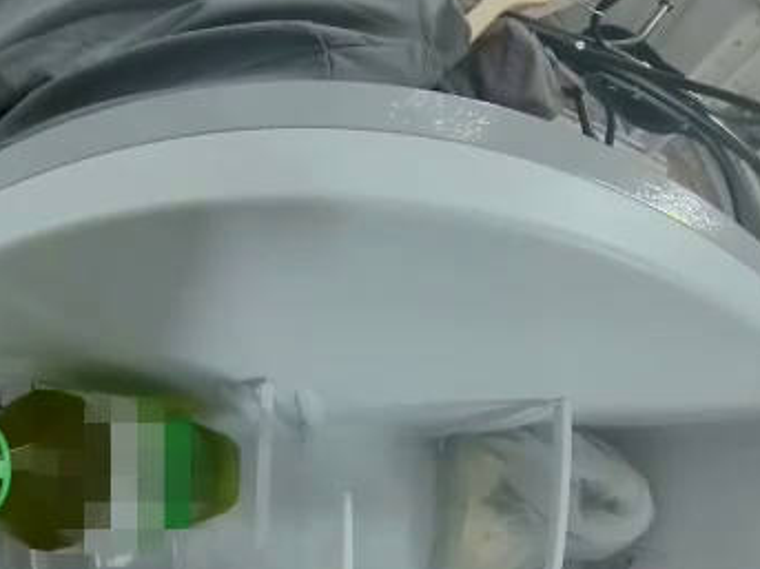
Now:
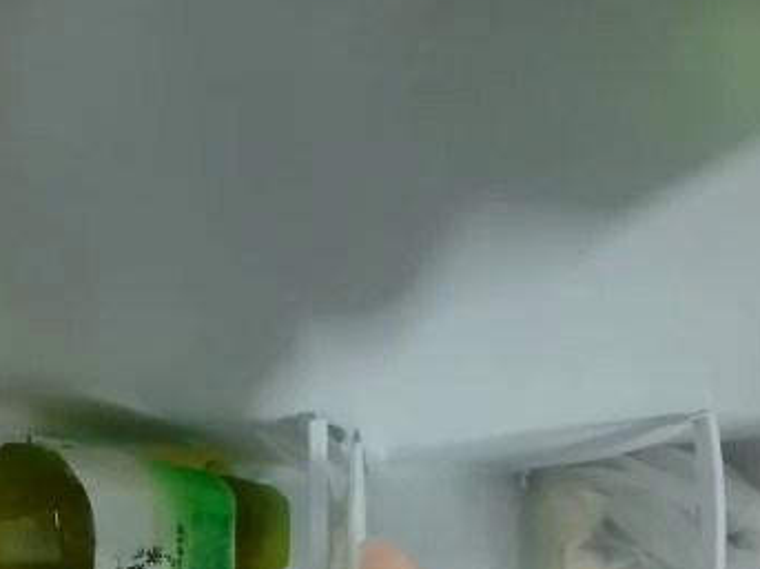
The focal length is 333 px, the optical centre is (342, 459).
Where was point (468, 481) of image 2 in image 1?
[393, 441]
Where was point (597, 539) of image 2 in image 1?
[494, 496]
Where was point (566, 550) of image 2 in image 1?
[468, 502]
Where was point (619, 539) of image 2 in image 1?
[512, 497]
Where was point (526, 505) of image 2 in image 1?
[441, 465]
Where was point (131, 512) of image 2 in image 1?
[133, 429]
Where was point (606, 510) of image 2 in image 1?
[503, 473]
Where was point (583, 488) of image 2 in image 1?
[487, 453]
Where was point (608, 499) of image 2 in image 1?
[505, 464]
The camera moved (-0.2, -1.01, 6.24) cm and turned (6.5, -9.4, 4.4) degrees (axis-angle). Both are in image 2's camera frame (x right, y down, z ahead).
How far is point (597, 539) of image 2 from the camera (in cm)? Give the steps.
Same point in image 1: (494, 496)
Lens distortion: too large to triangulate
Depth by eye ≈ 27.4 cm
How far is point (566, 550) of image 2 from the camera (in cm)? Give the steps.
Same point in image 1: (468, 502)
Lens distortion: too large to triangulate
Depth by eye ≈ 29.4 cm
